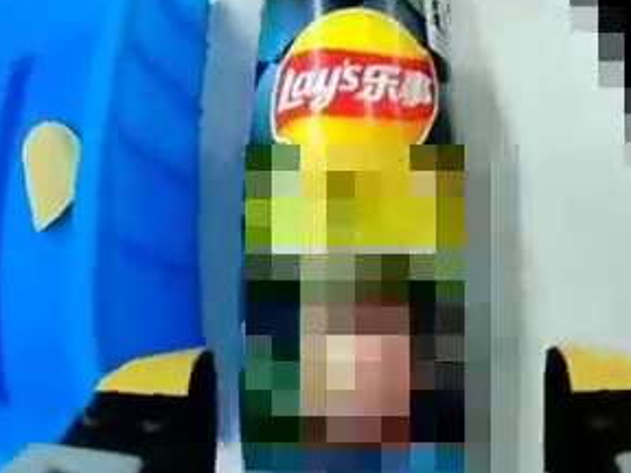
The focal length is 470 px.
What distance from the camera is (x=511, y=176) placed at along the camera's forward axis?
0.158 m

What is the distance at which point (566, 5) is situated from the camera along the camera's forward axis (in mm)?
161

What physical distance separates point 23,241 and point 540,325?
0.242m

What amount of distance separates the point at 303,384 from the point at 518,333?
3.37 inches

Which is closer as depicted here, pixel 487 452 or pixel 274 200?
pixel 274 200

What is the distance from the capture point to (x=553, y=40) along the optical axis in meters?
0.161

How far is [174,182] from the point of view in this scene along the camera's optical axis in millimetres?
168

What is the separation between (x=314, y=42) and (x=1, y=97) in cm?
23.7

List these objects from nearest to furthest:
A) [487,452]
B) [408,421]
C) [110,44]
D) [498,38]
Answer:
[408,421]
[110,44]
[487,452]
[498,38]

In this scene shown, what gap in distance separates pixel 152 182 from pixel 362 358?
0.303 ft

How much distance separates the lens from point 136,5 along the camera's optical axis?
13.6 cm

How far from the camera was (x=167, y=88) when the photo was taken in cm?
16.4

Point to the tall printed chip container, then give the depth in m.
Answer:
(356, 259), 0.104 m

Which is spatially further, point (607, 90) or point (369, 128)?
point (607, 90)

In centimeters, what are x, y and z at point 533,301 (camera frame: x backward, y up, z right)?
(-14.9, -2.6, 7.5)

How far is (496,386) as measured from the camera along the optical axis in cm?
14.8

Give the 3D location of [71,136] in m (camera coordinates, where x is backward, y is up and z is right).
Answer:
(-0.201, 0.042, -0.121)

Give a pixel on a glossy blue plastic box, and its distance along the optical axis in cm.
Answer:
(25, 204), 21.5 cm

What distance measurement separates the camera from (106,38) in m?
0.126
